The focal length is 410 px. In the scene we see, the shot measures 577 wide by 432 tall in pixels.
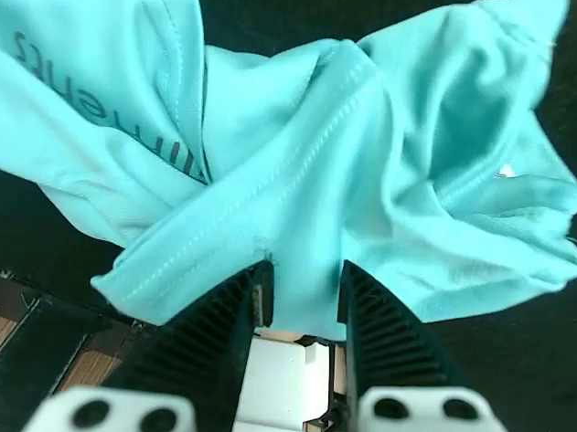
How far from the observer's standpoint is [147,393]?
0.082m

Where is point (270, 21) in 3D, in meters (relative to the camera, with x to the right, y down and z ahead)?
(-0.007, -0.078, 0.165)

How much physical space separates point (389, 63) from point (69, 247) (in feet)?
0.658

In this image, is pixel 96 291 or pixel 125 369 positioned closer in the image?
pixel 125 369

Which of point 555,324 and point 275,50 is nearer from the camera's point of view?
point 275,50

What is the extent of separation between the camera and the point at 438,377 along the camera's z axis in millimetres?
85

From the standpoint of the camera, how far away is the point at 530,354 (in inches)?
10.05

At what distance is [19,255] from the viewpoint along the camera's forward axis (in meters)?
0.248

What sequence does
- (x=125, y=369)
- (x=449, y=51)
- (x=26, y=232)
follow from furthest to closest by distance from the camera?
(x=26, y=232), (x=449, y=51), (x=125, y=369)

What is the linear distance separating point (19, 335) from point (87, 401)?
216 mm

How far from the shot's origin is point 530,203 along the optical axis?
0.531 feet

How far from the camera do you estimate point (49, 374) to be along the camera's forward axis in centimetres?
24.4

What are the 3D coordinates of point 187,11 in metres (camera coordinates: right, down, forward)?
(-0.036, -0.073, 0.148)

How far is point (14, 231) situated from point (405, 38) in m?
0.231

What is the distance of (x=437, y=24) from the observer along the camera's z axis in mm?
148

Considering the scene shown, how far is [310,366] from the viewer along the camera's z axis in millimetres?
257
